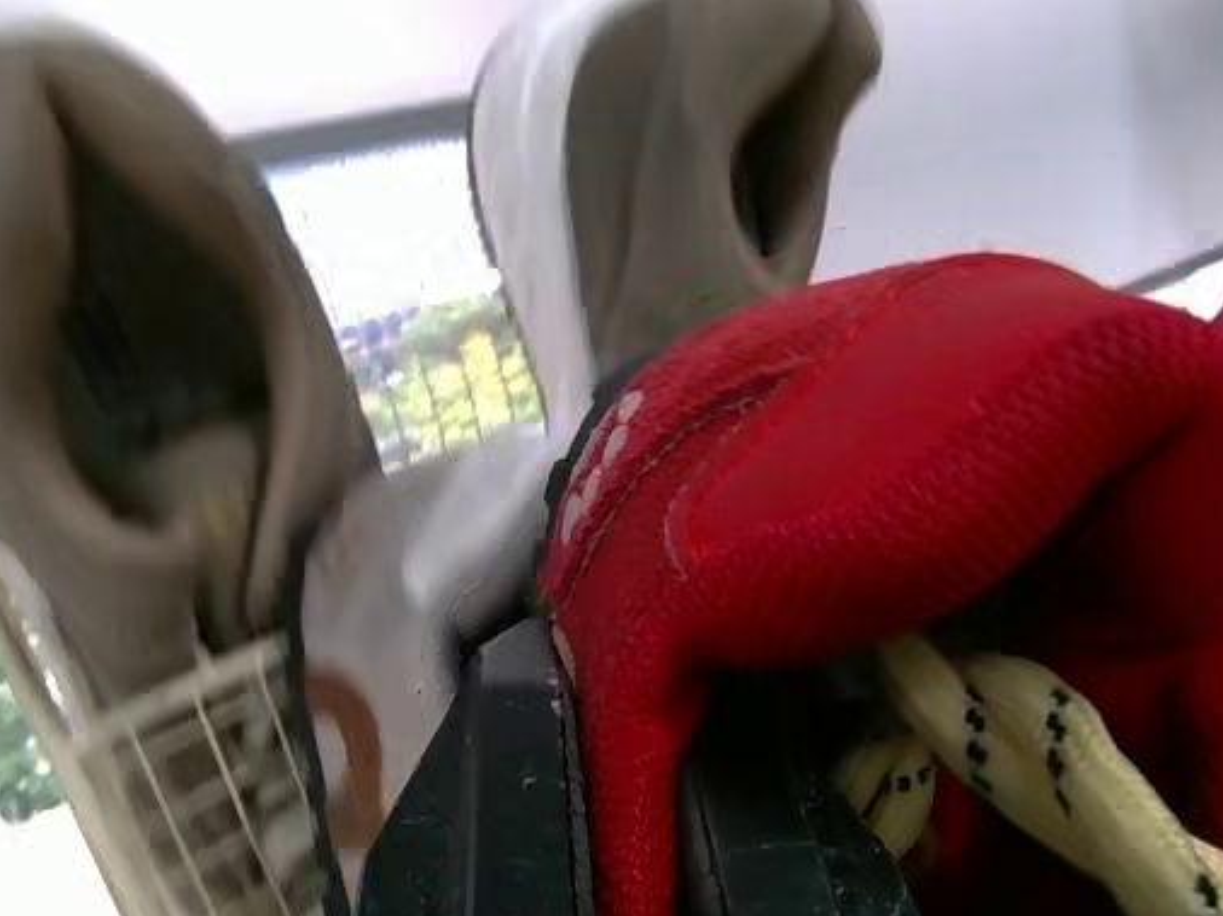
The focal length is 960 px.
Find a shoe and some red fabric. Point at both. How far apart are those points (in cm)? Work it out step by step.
Shoe: pixel (651, 131), depth ≈ 21.2 cm
Red fabric: pixel (844, 462), depth ≈ 6.2 cm
Offset across the image ≈ 9.2 cm
Depth offset = 21.2 - 6.2 = 15.0 cm
Distance = sqrt(offset across the image^2 + depth offset^2) = sqrt(9.2^2 + 15.0^2) = 17.6 cm
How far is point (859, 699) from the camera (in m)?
0.071
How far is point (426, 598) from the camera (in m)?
0.117
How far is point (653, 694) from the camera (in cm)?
6.5
